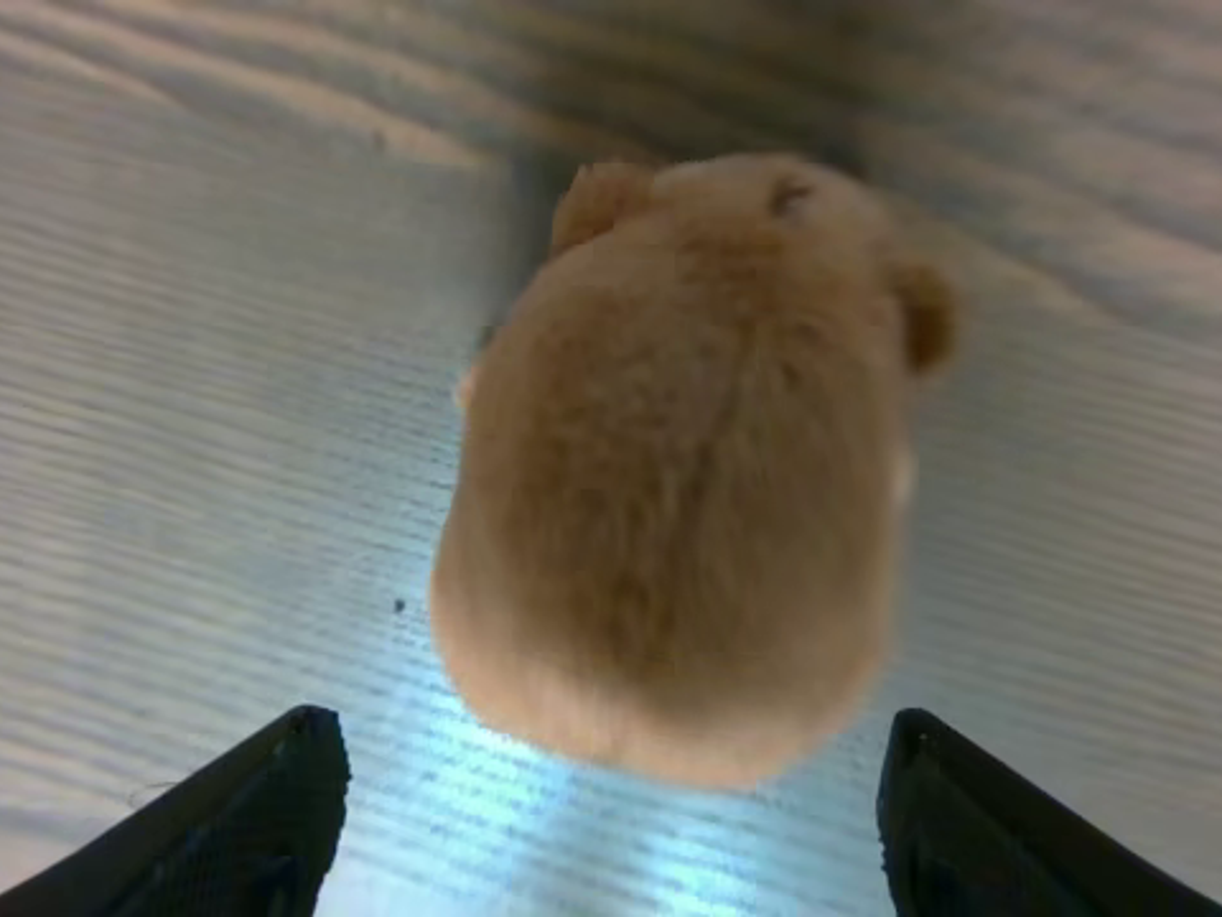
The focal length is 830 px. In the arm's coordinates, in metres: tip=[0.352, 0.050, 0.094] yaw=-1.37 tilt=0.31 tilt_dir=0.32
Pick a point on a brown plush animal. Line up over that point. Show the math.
Brown plush animal: at (670, 559)
Going straight down, the gripper lands at: (599, 678)
Gap right in the image ≈ 0.010 m
Gap up in the image ≈ 0.017 m
Image right, in the arm's axes = (cos(yaw), sin(yaw)) = (cos(-1.37), sin(-1.37)) = (0.199, -0.980)
Image up, in the arm's axes = (-sin(yaw), cos(yaw)) = (0.980, 0.199)
Move = gap right * image right + gap up * image up = 0.010 * (0.199, -0.980) + 0.017 * (0.980, 0.199) = (0.019, -0.006) m
New position = tip + move = (0.352, 0.050) + (0.019, -0.006) = (0.371, 0.044) m
Distance to move = sqrt(0.019^2 + (-0.006)^2) = 0.01992 m
Lined up to begin with (within 0.02 m)? 0.01992 < 0.02, so yes
